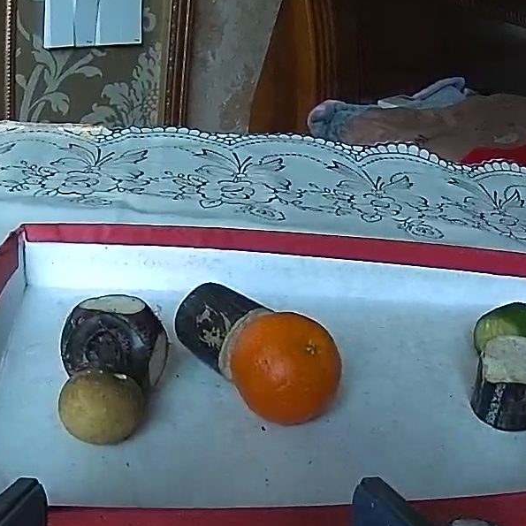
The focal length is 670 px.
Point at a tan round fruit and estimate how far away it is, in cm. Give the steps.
Position in the image: (102, 407)
Edges: (58, 397), (142, 418)
Size in pixels = sqrt((142 - 58)^2 + (418 - 397)^2) = 87 px
Actual size ≈ 3.1 cm
Depth = focal length * actual size / size in pixels = 670 * 3.1 / 87 = 23.9 cm
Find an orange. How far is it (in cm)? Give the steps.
Position in the image: (284, 359)
Edges: (229, 368), (341, 368)
Size in pixels = 341 - 229 = 112 px
Actual size ≈ 4.3 cm
Depth = focal length * actual size / size in pixels = 670 * 4.3 / 112 = 25.7 cm
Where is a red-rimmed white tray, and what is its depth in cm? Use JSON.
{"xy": [205, 486], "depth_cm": 22.7}
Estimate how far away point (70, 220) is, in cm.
41.8
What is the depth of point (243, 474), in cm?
23.4
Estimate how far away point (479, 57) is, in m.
1.750
